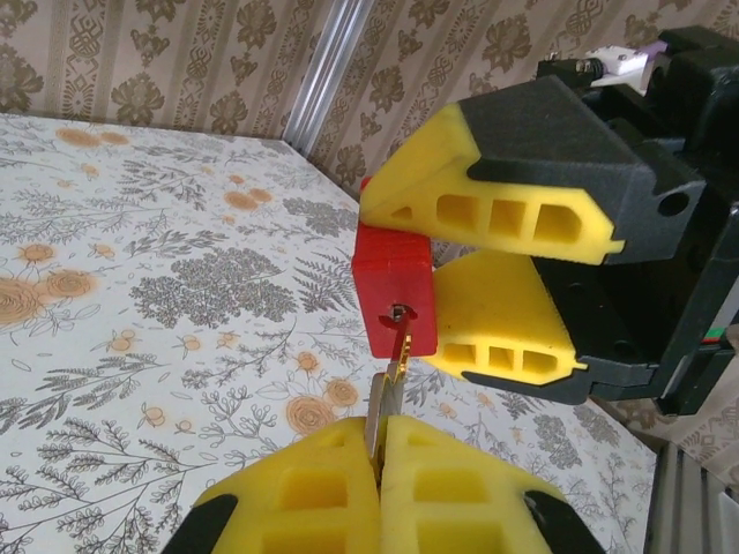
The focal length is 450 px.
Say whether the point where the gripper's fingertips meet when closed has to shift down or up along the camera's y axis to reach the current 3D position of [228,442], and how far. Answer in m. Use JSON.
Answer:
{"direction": "down", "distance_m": 0.071}

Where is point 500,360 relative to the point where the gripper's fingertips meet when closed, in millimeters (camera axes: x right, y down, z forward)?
(39, -8, 50)

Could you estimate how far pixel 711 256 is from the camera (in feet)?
0.326

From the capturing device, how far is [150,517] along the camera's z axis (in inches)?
9.14

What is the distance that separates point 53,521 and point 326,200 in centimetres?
50.6

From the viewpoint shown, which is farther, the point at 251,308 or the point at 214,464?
the point at 251,308

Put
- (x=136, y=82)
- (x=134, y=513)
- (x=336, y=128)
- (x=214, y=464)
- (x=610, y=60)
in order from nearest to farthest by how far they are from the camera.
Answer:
(x=610, y=60), (x=134, y=513), (x=214, y=464), (x=136, y=82), (x=336, y=128)

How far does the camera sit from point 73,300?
0.317 m

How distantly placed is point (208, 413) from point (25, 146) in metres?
0.343

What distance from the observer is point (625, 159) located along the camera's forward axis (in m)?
0.092

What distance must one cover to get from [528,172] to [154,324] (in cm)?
31.2

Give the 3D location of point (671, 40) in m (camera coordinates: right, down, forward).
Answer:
(0.081, -0.064, 0.121)

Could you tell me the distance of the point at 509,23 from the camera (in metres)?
0.587

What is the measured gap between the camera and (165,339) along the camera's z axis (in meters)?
0.327

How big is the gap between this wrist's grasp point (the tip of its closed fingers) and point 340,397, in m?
0.278

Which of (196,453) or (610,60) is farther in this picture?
(196,453)

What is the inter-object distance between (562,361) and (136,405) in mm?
256

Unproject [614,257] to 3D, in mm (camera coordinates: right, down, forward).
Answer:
(56, -5, 104)

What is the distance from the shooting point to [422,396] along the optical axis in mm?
409

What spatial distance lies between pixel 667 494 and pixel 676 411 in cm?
42.7

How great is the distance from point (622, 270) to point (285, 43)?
2.250ft

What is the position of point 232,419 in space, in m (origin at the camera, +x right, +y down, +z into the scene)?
(-0.095, 0.095, 0.301)

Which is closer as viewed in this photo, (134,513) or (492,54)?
(134,513)

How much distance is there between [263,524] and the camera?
0.193 ft

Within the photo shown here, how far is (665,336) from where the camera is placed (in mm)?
118

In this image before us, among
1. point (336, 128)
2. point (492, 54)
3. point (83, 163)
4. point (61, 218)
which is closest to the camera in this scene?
point (61, 218)

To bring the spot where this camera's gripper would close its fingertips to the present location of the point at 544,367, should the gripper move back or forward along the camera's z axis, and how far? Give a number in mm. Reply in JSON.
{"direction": "forward", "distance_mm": 45}
